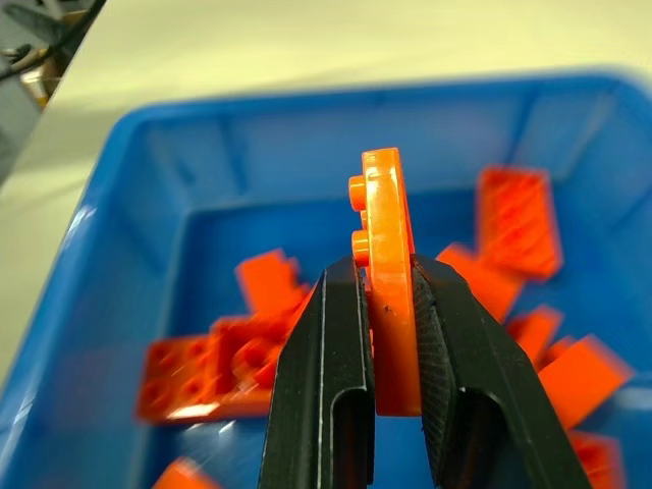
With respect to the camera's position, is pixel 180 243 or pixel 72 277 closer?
pixel 72 277

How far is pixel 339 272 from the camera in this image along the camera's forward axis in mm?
84

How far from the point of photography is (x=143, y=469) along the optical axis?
0.447ft

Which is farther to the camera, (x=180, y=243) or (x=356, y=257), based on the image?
(x=180, y=243)

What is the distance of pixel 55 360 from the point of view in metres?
0.11

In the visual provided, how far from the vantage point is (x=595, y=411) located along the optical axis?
5.47 inches

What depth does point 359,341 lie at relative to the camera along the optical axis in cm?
6.4

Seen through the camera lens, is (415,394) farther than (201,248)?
No

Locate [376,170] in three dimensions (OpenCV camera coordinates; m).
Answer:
(0.014, -0.018, 0.099)

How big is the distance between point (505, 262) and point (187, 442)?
145mm

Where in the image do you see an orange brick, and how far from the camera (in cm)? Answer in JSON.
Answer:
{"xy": [387, 276], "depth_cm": 8.4}

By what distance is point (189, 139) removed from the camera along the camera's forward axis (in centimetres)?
18.3

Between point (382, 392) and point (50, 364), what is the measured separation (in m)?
0.09

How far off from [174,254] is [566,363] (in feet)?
0.55

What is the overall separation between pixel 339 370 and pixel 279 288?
10.8cm

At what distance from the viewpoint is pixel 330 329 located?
6.7 centimetres

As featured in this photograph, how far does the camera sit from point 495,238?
0.18m

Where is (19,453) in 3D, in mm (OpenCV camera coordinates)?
(-73, 51, 96)
